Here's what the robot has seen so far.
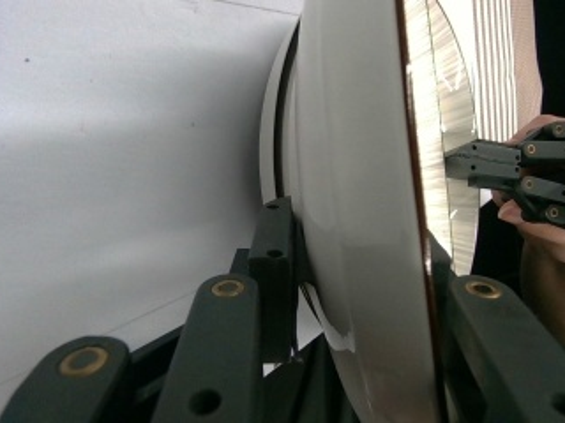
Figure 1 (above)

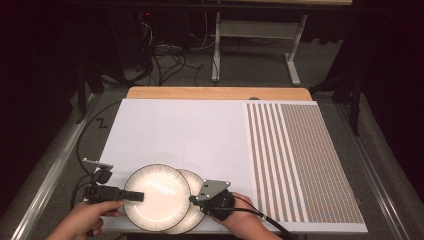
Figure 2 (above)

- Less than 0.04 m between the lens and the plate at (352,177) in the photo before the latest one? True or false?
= False
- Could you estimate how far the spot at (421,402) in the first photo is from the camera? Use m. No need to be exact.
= 0.06
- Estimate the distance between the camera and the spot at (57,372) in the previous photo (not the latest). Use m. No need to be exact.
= 0.05
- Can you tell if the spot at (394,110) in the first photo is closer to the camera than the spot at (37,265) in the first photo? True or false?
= True
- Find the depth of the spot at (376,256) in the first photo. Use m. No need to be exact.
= 0.06
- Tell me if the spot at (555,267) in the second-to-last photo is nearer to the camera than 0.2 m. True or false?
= False
